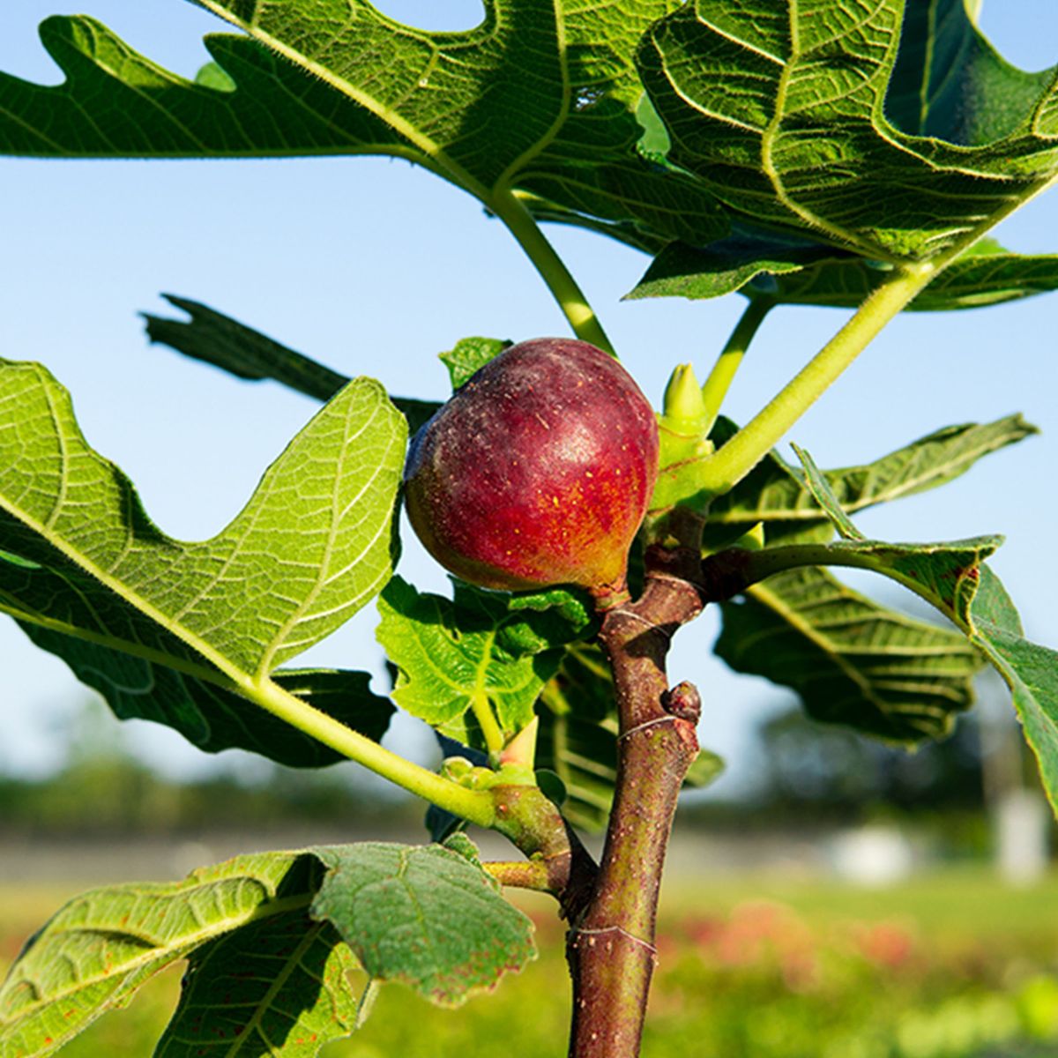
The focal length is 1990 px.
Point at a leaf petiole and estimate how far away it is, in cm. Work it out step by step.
Position in the image: (372, 753)
Edges: (242, 686), (493, 819)
Apparent size = sqrt((493 - 242)^2 + (819 - 686)^2) = 284 px
Real size: about 5.0 cm
Depth = focal length * real size / apparent size = 1990 * 5.0 / 284 = 35.0 cm
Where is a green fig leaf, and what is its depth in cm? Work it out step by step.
Position in the image: (221, 704)
Edges: (27, 635), (383, 733)
Apparent size = sqrt((383 - 27)^2 + (733 - 635)^2) = 369 px
Real size: about 7.4 cm
Depth = focal length * real size / apparent size = 1990 * 7.4 / 369 = 39.9 cm
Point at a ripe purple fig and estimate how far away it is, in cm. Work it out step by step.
Position in the image: (535, 471)
Edges: (455, 572), (620, 365)
Apparent size = sqrt((620 - 455)^2 + (572 - 365)^2) = 265 px
Real size: about 4.5 cm
Depth = focal length * real size / apparent size = 1990 * 4.5 / 265 = 33.8 cm
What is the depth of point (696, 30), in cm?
32.6
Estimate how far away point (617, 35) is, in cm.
35.7
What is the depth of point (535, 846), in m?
0.344
